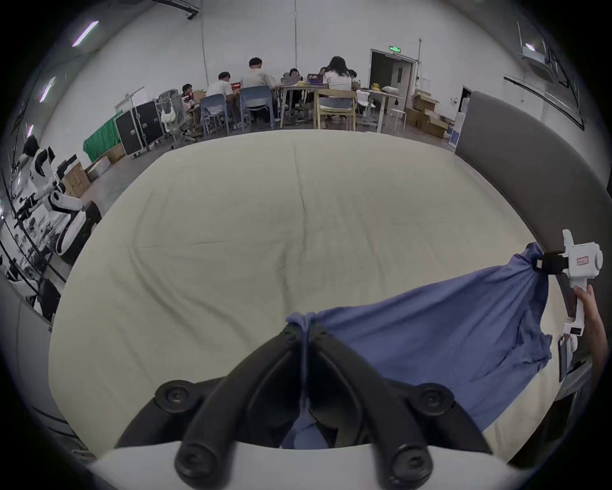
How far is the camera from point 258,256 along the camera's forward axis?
0.32m

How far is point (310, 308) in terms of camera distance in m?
0.26

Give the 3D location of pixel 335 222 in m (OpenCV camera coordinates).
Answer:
(0.062, -0.051, 0.380)

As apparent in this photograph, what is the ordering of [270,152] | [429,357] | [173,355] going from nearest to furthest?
[429,357] < [173,355] < [270,152]

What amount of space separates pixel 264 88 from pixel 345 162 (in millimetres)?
2369

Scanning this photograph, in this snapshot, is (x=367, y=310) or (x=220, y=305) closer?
(x=367, y=310)

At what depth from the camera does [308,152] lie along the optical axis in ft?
2.07

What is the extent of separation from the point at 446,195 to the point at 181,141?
4.14m

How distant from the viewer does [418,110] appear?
3701 mm

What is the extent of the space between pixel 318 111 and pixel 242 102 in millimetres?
1118

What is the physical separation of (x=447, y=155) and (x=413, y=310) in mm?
1133

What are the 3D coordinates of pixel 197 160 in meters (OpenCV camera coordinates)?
(-0.488, -0.386, 0.665)

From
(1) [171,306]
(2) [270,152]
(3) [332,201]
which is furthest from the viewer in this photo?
(2) [270,152]

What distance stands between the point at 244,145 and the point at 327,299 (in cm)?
78.6

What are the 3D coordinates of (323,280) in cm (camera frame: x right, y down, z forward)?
(2.9, 5.7, 29.2)

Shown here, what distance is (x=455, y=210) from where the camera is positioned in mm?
427

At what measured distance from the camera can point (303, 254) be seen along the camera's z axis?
1.067 ft

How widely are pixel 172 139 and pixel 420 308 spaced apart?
552.4cm

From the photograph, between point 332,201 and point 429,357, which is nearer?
point 429,357

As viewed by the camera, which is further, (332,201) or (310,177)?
(310,177)

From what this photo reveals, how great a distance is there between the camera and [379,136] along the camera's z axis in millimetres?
864

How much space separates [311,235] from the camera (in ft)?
1.17

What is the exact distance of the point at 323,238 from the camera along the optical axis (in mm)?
350
